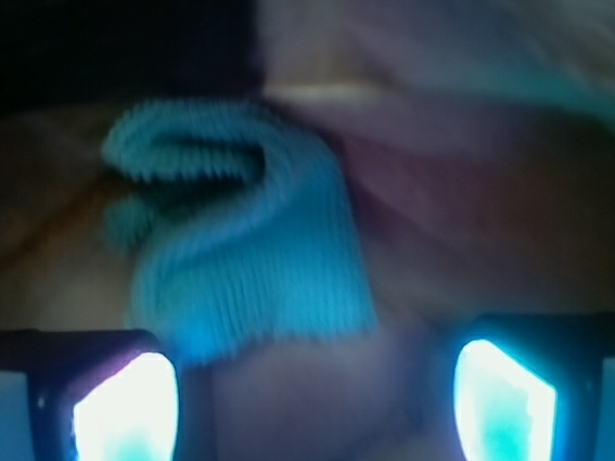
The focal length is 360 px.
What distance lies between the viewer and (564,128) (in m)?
0.092

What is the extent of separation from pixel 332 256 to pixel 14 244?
9.1 cm

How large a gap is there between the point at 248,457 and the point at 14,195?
9.8 cm

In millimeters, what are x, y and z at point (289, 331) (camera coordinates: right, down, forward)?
(-4, 23, 83)

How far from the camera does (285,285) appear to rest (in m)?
0.083

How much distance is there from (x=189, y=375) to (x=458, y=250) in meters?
0.078

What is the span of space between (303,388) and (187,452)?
33 millimetres

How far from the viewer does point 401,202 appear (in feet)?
0.323

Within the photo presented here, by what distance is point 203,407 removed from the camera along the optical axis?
0.289ft

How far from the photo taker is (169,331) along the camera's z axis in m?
0.075

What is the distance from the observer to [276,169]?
8.5cm

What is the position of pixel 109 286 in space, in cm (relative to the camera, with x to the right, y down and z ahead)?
(-5.4, 1.5, 9.4)

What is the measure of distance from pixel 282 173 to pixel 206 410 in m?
0.062

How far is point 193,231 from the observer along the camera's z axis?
8.0 cm

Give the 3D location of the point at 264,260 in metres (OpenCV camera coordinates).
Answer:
(-0.010, 0.007, 0.083)

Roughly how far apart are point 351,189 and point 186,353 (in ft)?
0.192

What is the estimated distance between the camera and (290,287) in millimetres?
84

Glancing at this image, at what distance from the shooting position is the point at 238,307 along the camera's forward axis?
0.257ft
